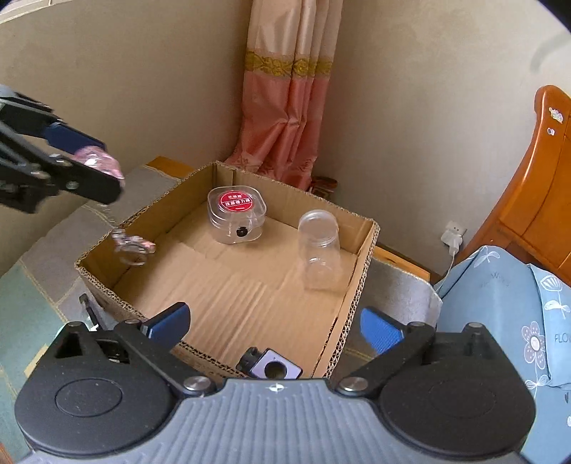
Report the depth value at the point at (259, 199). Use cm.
34.6 centimetres.
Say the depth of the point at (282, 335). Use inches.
10.2 inches.
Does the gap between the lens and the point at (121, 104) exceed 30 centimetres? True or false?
True.
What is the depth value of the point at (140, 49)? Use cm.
34.8 centimetres.
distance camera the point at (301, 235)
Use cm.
34.3 centimetres.
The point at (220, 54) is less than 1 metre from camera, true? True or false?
True.
